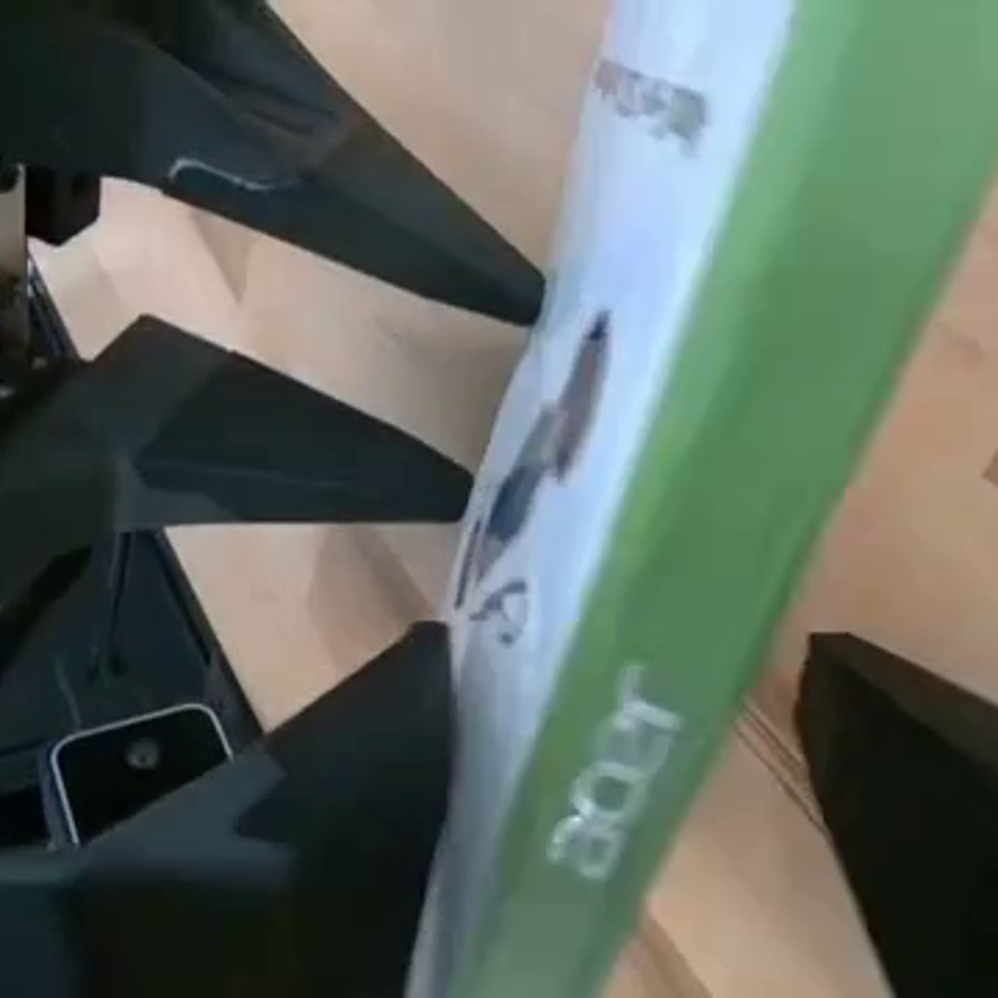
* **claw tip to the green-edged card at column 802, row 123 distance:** 6.7 cm
